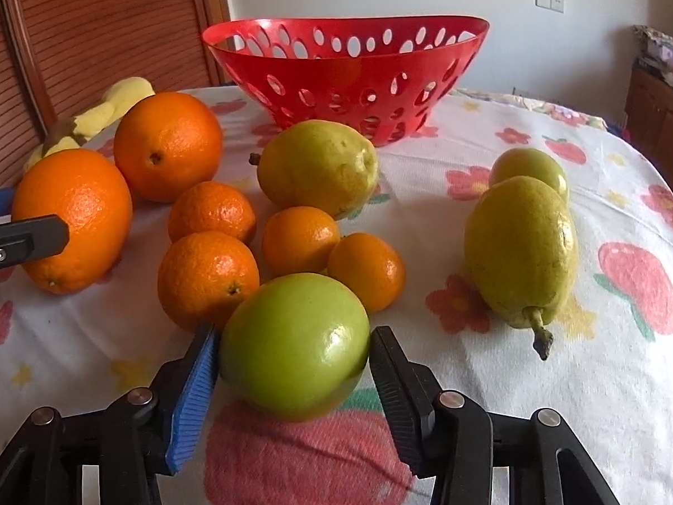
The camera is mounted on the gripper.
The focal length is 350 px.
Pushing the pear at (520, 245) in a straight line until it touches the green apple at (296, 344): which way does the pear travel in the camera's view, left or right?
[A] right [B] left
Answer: [B] left
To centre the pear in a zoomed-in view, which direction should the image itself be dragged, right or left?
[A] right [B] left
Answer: [B] left
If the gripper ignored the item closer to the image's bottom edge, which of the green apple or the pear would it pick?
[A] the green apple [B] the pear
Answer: [B] the pear
